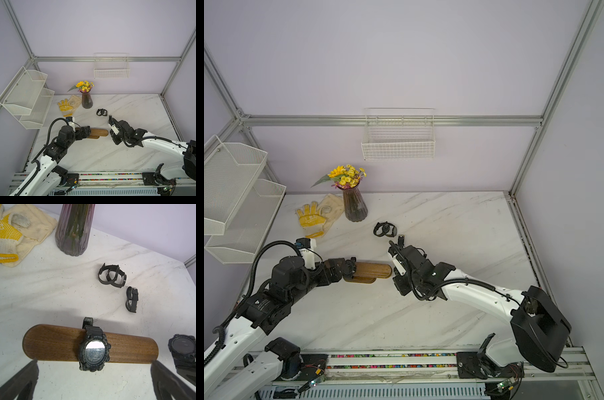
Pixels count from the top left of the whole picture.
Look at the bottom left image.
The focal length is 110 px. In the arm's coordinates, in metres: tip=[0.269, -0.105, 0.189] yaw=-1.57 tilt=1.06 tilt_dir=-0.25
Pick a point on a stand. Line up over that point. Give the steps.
Stand: pixel (56, 341)
Where the gripper would land: (62, 371)
Gap right in the image ≈ -0.029 m
Gap up in the image ≈ 0.035 m
Image right, in the arm's axes = (cos(yaw), sin(yaw)) = (cos(-1.57), sin(-1.57)) = (0.001, -1.000)
Image up, in the arm's axes = (-sin(yaw), cos(yaw)) = (1.000, 0.001)
Move = gap right × image right + gap up × image up = -0.029 × (0.001, -1.000) + 0.035 × (1.000, 0.001) = (0.035, 0.029) m
Target = tip + move = (0.269, -0.105) + (0.035, 0.029) = (0.304, -0.076) m
Length of the move = √(0.035² + 0.029²) = 0.045 m
Lined up before the move (within 0.02 m)? 0.045 ≥ 0.02, so no
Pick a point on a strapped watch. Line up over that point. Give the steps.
Strapped watch: pixel (94, 351)
Where the gripper would land: (62, 371)
Gap right in the image ≈ 0.029 m
Gap up in the image ≈ 0.023 m
Image right, in the arm's axes = (cos(yaw), sin(yaw)) = (cos(-1.57), sin(-1.57)) = (0.001, -1.000)
Image up, in the arm's axes = (-sin(yaw), cos(yaw)) = (1.000, 0.001)
Move = gap right × image right + gap up × image up = 0.029 × (0.001, -1.000) + 0.023 × (1.000, 0.001) = (0.023, -0.029) m
Target = tip + move = (0.269, -0.105) + (0.023, -0.029) = (0.292, -0.134) m
Length of the move = √(0.023² + (-0.029)²) = 0.037 m
Lined up before the move (within 0.02 m)? 0.037 ≥ 0.02, so no
